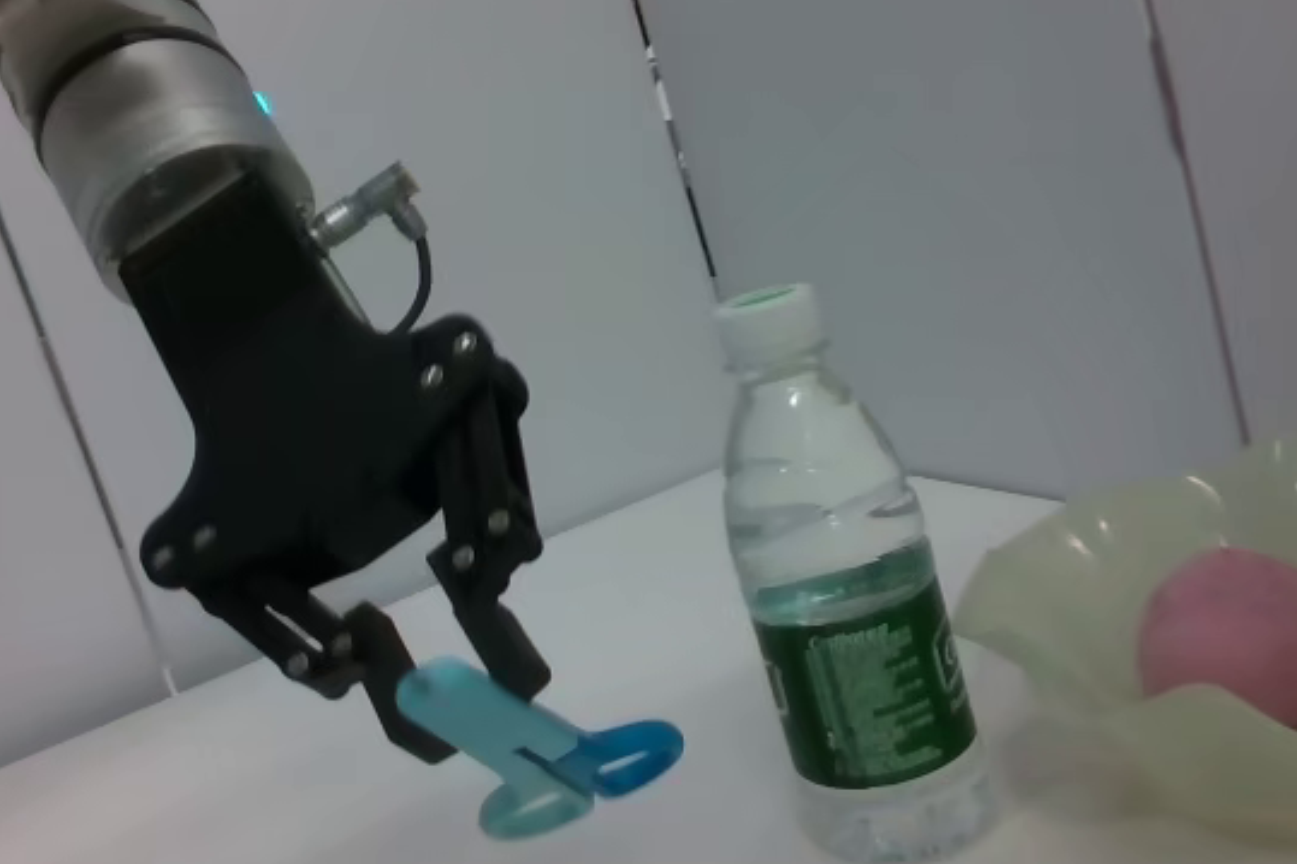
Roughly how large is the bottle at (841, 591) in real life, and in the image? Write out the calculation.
Actual size ≈ 17.8 cm
Edge pixels: (764, 292), (911, 861)
Size in the image = √((911 − 764)² + (861 − 292)²) = 588 px
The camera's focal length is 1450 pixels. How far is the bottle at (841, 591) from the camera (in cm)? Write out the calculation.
Distance from the camera = focal length × actual size ÷ size in the image = 1450 × 17.8 ÷ 588 = 43.9 cm
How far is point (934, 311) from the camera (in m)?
0.759
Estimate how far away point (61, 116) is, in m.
0.373
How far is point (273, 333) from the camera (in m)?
0.357
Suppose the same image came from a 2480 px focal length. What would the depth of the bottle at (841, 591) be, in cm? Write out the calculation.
Distance from the camera = focal length × actual size ÷ size in the image = 2480 × 17.8 ÷ 588 = 75.1 cm
